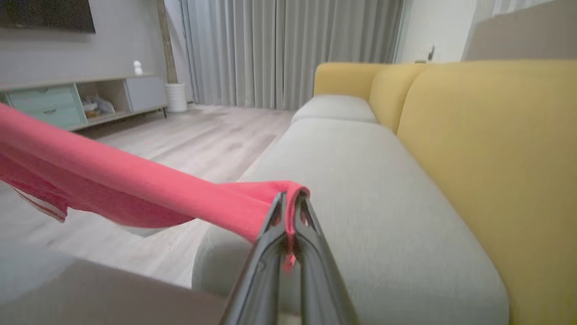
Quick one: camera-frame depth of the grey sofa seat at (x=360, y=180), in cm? approximately 58.4 cm
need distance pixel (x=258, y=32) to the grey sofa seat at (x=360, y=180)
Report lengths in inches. approximately 125.4 in
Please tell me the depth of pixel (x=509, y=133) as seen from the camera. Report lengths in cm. approximately 43.4 cm
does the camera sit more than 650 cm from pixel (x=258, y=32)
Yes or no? no
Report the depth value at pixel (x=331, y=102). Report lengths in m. approximately 1.814 m
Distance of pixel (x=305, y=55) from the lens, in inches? approximately 117.8 in
